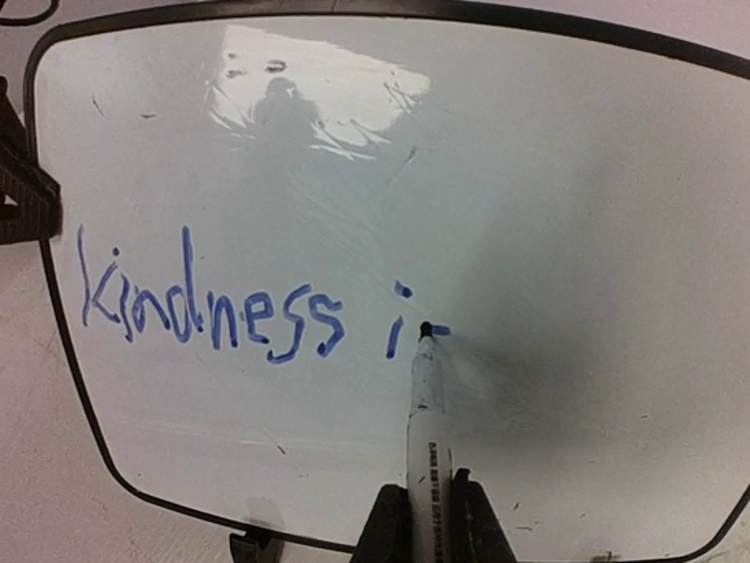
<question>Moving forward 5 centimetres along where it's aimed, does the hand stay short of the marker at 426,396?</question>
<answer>nope</answer>
